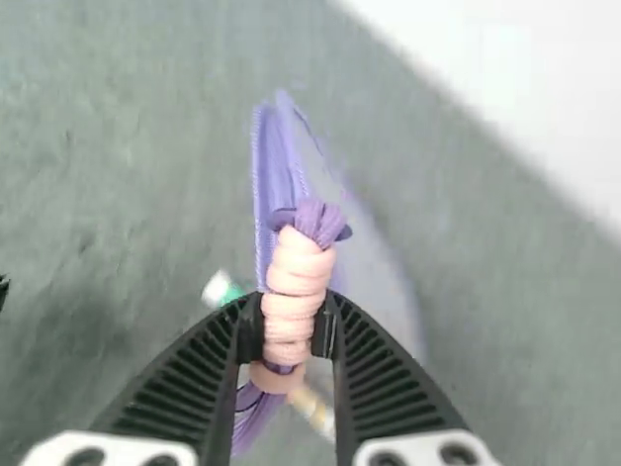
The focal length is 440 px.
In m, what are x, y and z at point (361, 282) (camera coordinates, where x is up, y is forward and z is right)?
(-0.040, 0.358, 0.041)

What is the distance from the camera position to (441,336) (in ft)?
1.17

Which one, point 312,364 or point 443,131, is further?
point 443,131

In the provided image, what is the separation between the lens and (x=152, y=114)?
0.37m

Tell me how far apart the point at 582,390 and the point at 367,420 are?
0.37m

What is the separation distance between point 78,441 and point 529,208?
426 millimetres

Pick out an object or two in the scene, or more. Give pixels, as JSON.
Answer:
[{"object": "darker purple cord", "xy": [314, 219]}]

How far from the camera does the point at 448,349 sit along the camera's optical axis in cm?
35.4

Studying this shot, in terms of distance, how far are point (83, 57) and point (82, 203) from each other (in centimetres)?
13.1

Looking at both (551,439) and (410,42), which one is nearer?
(551,439)

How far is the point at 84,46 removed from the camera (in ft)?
1.24

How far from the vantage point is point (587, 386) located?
0.37m

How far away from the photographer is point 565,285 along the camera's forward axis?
0.40m

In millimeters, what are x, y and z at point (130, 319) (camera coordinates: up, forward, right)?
(-60, 314, -125)

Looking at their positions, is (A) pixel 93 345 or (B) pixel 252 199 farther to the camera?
(B) pixel 252 199

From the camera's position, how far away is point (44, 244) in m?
0.32

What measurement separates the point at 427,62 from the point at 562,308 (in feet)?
0.83

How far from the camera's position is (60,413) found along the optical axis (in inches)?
11.28
